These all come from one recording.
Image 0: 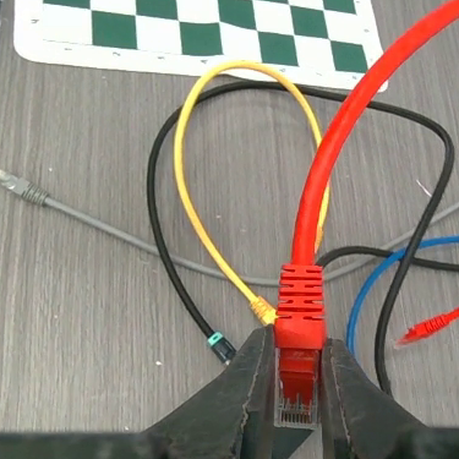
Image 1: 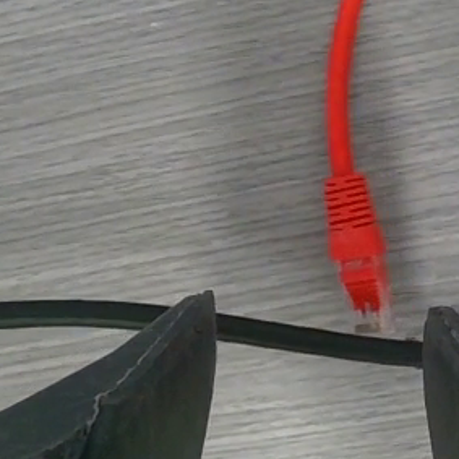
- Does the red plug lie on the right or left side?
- right
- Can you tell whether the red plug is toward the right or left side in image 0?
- right
